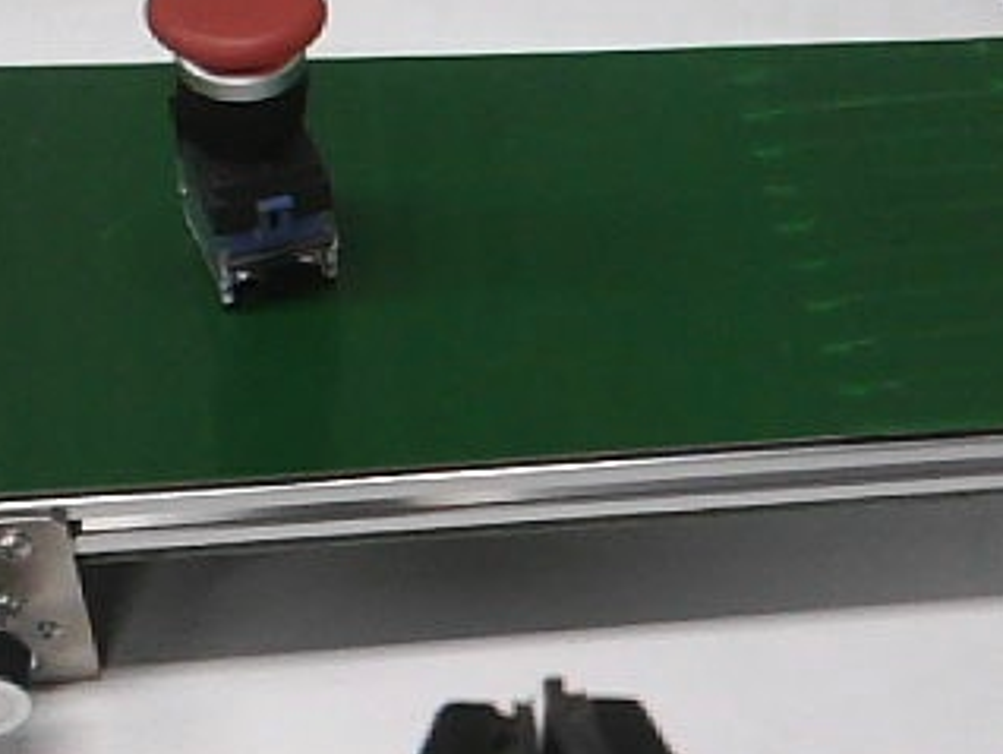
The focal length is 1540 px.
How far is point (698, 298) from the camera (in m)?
0.387
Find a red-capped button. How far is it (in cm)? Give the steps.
Location: (231, 11)
Edges: (146, 12), (326, 12)
Size in pixels = 326 − 146 = 180 px
True size ≈ 3.7 cm
Distance from the camera = focal length × true size ÷ size in pixels = 1540 × 3.7 ÷ 180 = 31.7 cm
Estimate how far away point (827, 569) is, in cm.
42.4
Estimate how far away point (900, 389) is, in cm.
37.2
